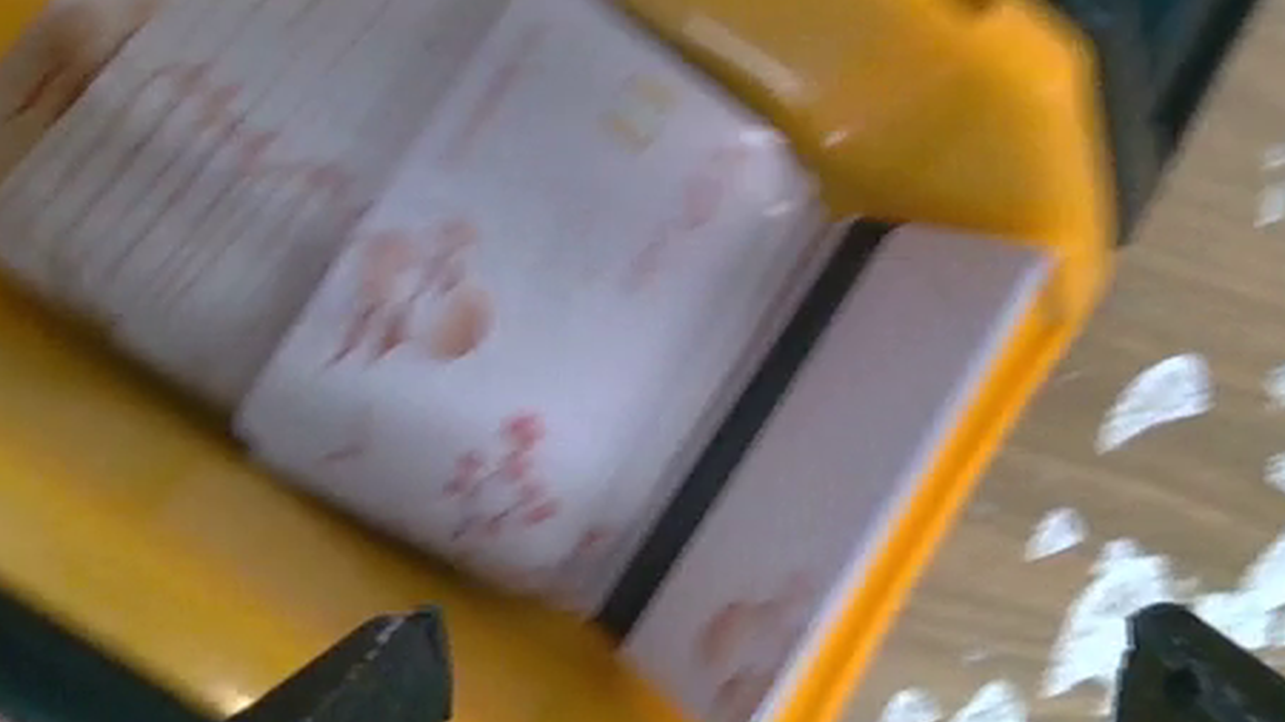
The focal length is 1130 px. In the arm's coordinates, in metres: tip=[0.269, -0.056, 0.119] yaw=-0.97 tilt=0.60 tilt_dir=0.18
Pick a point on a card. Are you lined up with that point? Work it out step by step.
Card: at (803, 517)
Spot straight below the gripper: (621, 537)
Error right in the image ≈ 0.024 m
Error up in the image ≈ 0.005 m
Image right, in the arm's axes = (cos(yaw), sin(yaw)) = (cos(-0.97), sin(-0.97)) = (0.565, -0.825)
Image up, in the arm's axes = (-sin(yaw), cos(yaw)) = (0.825, 0.565)
Move = error right × image right + error up × image up = 0.024 × (0.565, -0.825) + 0.005 × (0.825, 0.565) = (0.018, -0.017) m
Target = tip + move = (0.269, -0.056) + (0.018, -0.017) = (0.287, -0.073) m
Distance to move = √(0.018² + (-0.017)²) = 0.025 m
Lined up (within 0.02 m)? 0.025 ≥ 0.02, so no
